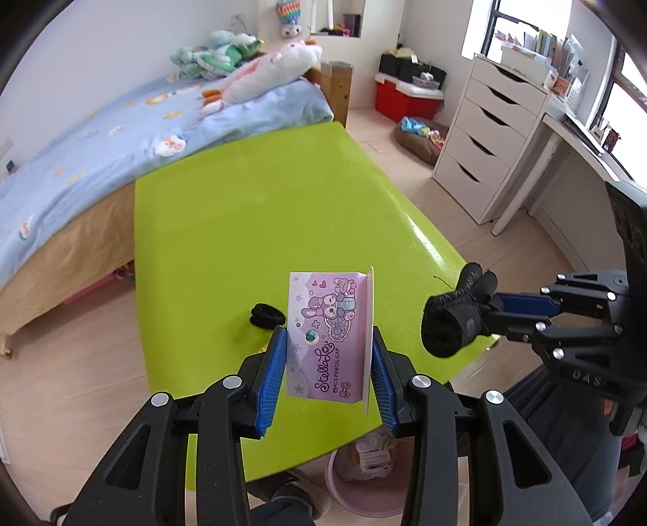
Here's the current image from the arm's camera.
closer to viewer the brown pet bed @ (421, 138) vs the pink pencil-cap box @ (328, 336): the pink pencil-cap box
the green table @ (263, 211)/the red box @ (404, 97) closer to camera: the green table
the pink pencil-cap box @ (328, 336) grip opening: 38 millimetres
